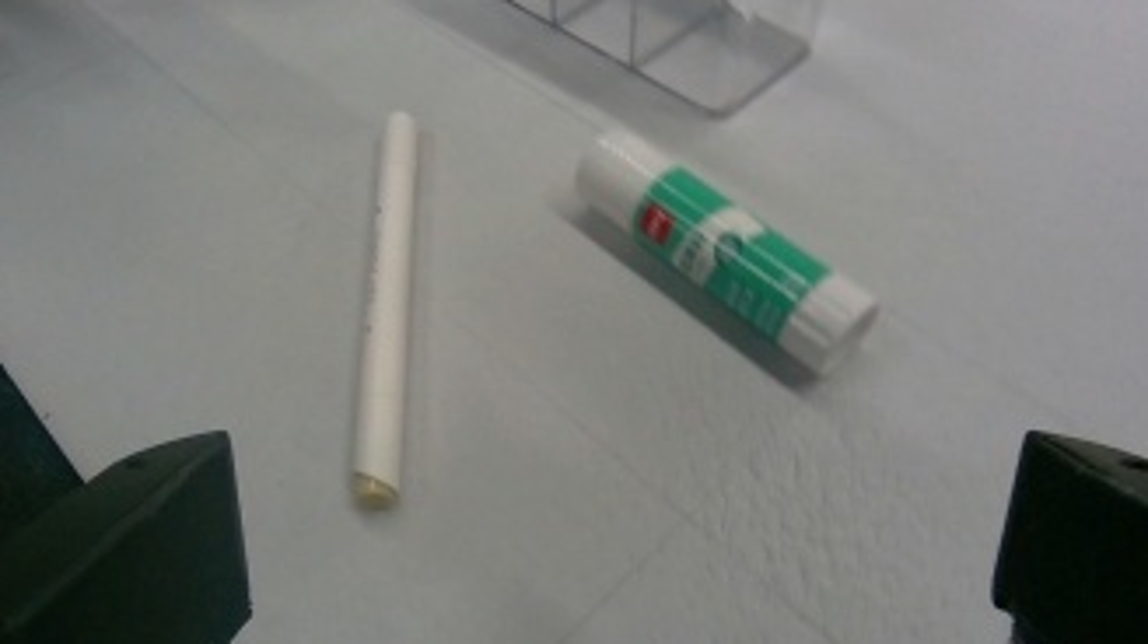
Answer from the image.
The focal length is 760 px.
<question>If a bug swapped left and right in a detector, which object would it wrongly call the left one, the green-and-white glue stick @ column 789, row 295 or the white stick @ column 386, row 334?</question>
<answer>the green-and-white glue stick</answer>
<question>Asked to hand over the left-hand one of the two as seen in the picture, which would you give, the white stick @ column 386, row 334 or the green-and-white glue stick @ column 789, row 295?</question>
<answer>the white stick</answer>
